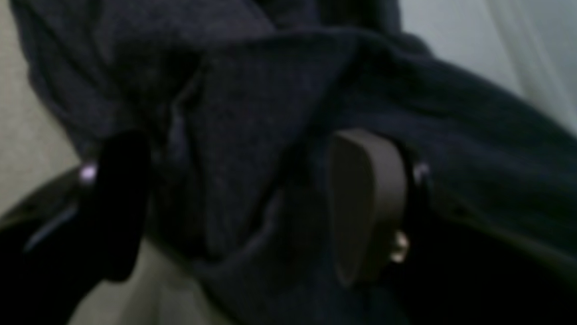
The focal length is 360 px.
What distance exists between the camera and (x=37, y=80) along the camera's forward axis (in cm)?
13.2

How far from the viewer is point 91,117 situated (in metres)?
0.125

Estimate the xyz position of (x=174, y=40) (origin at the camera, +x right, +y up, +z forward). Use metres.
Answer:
(-0.043, 0.045, 0.132)

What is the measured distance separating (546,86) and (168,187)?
264 mm

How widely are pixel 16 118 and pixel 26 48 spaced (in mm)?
28

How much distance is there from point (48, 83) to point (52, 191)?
0.257ft

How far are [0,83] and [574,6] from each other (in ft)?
1.287

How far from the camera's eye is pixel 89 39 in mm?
135

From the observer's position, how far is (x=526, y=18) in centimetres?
28.3

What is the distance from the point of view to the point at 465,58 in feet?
0.800

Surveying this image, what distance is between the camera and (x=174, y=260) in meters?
0.125

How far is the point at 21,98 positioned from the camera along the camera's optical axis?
13.2 cm

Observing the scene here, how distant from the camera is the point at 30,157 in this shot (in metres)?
0.129

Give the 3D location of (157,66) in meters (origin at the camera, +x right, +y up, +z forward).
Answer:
(-0.050, 0.036, 0.134)

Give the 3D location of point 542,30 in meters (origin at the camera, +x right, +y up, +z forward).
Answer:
(0.181, 0.094, 0.286)

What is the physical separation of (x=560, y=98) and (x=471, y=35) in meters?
0.077

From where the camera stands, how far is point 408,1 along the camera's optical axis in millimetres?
243
